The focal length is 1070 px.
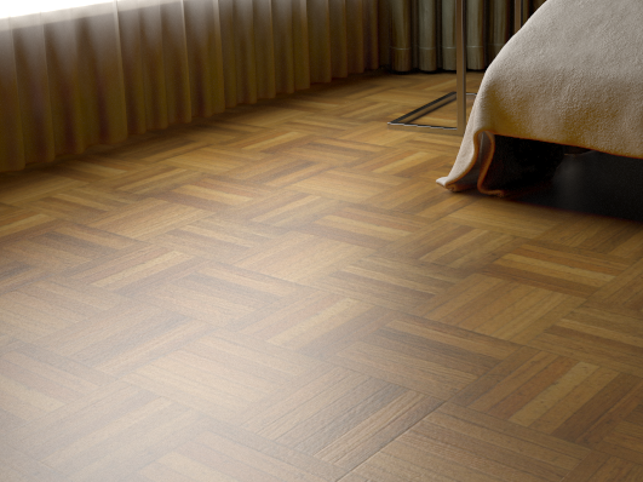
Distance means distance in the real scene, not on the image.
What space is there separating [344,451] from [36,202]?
1.59 meters

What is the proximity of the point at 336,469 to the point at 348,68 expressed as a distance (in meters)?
2.92

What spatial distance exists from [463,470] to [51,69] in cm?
209

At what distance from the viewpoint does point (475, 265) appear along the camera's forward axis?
2373mm

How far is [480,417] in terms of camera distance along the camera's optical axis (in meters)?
1.75

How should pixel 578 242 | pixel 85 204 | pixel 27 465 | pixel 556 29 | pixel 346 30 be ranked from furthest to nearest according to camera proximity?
pixel 346 30 → pixel 85 204 → pixel 556 29 → pixel 578 242 → pixel 27 465

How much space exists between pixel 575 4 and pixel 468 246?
805 mm

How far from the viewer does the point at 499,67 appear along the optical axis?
271cm

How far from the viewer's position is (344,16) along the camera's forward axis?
4194 millimetres

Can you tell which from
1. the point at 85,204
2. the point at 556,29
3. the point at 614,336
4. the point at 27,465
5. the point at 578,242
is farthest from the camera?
the point at 85,204

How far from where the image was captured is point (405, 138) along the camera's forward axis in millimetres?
3461

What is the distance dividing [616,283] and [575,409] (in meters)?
0.56

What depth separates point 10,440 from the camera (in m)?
1.74

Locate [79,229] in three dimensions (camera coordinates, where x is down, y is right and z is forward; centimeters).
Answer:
(-3, -62, 272)

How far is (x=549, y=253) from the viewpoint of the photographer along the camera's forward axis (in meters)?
2.43

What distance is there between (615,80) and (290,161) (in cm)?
109

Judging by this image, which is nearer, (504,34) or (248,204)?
(248,204)

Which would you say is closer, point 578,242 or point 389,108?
point 578,242

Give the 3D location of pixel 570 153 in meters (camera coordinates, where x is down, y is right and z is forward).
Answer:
(-0.26, 0.74, 3.17)

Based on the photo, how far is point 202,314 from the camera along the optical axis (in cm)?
218

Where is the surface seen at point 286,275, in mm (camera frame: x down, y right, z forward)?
(74, -77, 2365)

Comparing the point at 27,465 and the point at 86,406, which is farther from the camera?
the point at 86,406

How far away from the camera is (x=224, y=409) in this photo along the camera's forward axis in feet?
5.92
